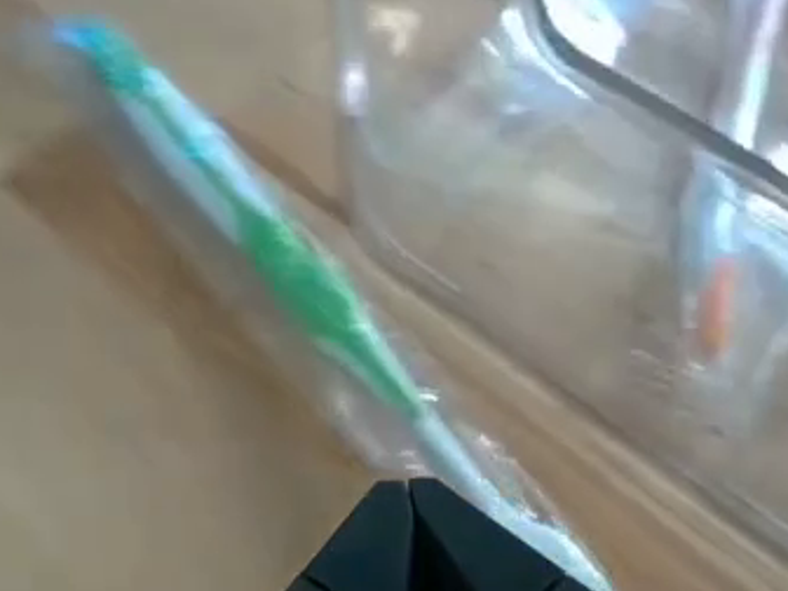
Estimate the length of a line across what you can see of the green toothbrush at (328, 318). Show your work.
True size ≈ 1.2 cm
Endpoints: (310, 335), (358, 294)
Apparent size = √((358 - 310)² + (335 - 294)²) = 63 px
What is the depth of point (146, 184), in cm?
17.0
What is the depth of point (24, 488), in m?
0.136
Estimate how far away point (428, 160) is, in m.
0.180
